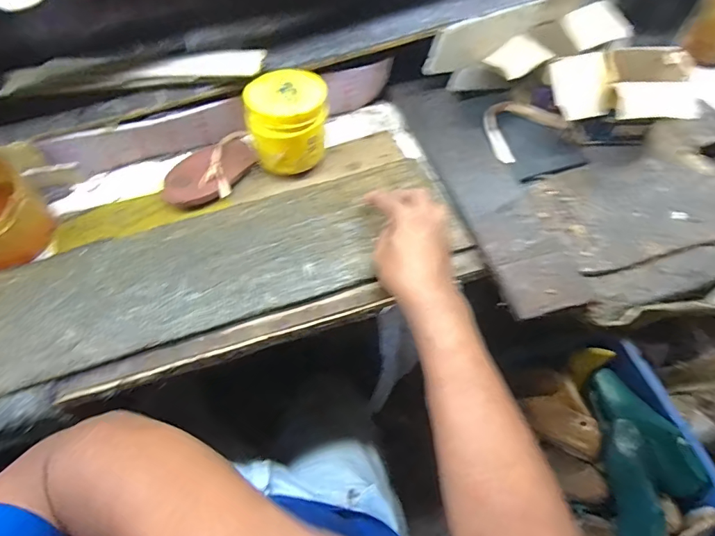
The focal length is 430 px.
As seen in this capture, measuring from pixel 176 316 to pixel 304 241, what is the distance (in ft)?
0.538

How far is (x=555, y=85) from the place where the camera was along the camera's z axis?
0.556 metres

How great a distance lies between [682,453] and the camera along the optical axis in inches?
33.81

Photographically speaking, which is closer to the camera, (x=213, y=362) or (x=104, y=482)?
(x=104, y=482)

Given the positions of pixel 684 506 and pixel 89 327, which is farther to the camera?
pixel 684 506

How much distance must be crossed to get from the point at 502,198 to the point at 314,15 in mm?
387

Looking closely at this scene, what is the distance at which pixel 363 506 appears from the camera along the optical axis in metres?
0.539

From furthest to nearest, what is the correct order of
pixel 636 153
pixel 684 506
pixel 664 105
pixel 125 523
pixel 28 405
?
pixel 684 506
pixel 636 153
pixel 664 105
pixel 28 405
pixel 125 523

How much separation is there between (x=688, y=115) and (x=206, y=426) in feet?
2.823

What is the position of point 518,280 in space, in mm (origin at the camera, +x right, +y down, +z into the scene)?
(170, 13, 481)

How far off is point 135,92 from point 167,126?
5.9 cm

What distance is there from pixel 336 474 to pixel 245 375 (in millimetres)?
324

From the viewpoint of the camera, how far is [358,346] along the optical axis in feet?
3.062

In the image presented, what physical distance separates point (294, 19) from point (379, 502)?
2.194 feet

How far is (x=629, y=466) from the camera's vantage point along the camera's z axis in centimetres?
82.8

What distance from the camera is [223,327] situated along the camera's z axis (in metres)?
0.448

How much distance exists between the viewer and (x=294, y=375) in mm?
885

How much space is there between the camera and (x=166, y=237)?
492 millimetres

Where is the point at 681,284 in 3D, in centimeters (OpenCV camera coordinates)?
(34.6, 1.7, 49.9)

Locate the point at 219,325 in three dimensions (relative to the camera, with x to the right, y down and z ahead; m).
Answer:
(-0.147, 0.061, 0.447)

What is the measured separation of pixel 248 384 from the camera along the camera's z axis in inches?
33.41

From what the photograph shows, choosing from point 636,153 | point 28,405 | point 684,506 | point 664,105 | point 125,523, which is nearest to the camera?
point 125,523

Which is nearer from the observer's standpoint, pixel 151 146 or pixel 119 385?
pixel 119 385
